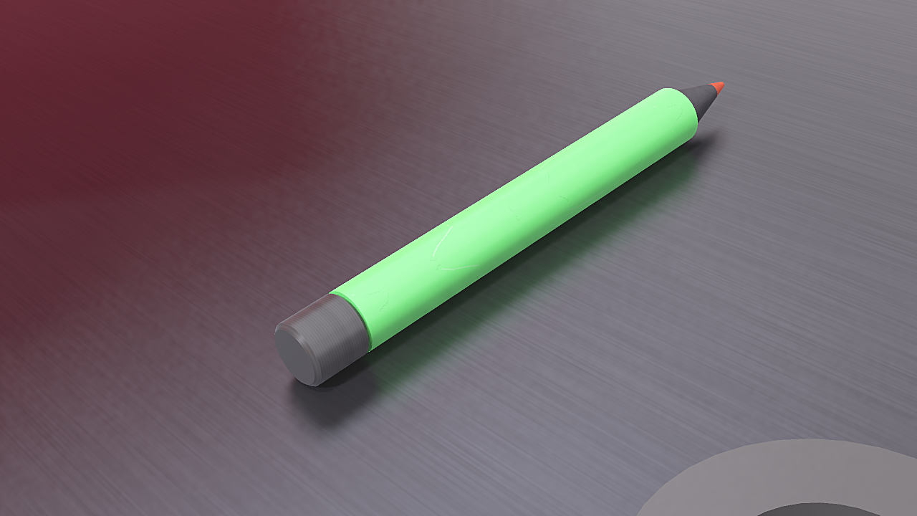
The spot at pixel (374,255) and the marker @ (485,235) sit about 34mm from each other.
For the marker @ (485,235) versus the spot at pixel (468,73), the deeper object is the spot at pixel (468,73).
Of the spot at pixel (210,301) and the spot at pixel (475,18), the more remote from the camera is the spot at pixel (475,18).
The spot at pixel (459,337) has a depth from the camera of 251mm.
Of the two, the spot at pixel (372,325) and the spot at pixel (374,255), the one nearest the camera is the spot at pixel (372,325).
Measured in 3D, the distance from the spot at pixel (468,73) to the spot at pixel (372,325) is 138mm.
The estimated distance from the spot at pixel (475,18) to the spot at pixel (680,18) is 68mm.
